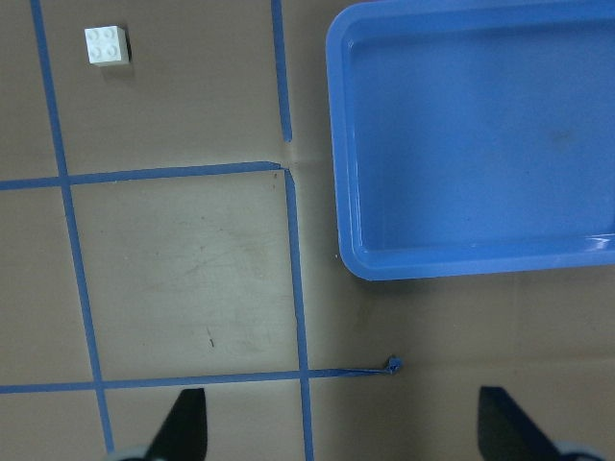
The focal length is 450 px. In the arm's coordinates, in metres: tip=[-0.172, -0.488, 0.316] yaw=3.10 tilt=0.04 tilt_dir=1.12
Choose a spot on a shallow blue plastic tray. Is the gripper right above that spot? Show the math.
Shallow blue plastic tray: at (473, 115)
Going straight down, the gripper lands at: (328, 240)
Error right in the picture ≈ 0.149 m
Error up in the picture ≈ 0.127 m
Picture right, in the arm's axes = (cos(yaw), sin(yaw)) = (cos(3.10), sin(3.10)) = (-0.999, 0.042)
Picture up, in the arm's axes = (-sin(yaw), cos(yaw)) = (-0.042, -0.999)
Move = error right * picture right + error up * picture up = 0.149 * (-0.999, 0.042) + 0.127 * (-0.042, -0.999) = (-0.154, -0.121) m
Target = tip + move = (-0.172, -0.488) + (-0.154, -0.121) = (-0.326, -0.609) m
Distance to move = sqrt((-0.154)^2 + (-0.121)^2) = 0.196 m
Lined up (within 0.02 m)? 0.196 >= 0.02, so no
